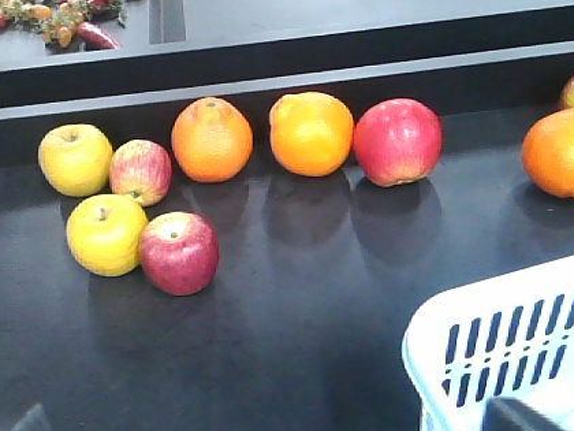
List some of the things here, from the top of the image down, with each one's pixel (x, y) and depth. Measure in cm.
red chili pepper: [93, 36]; 98.1 cm
orange fruit: [310, 132]; 71.8 cm
orange fruit: [211, 138]; 72.6 cm
red apple: [399, 141]; 69.4 cm
yellow apple: [74, 159]; 72.8 cm
red apple: [141, 170]; 71.7 cm
yellow apple: [104, 231]; 64.7 cm
red apple: [179, 252]; 62.3 cm

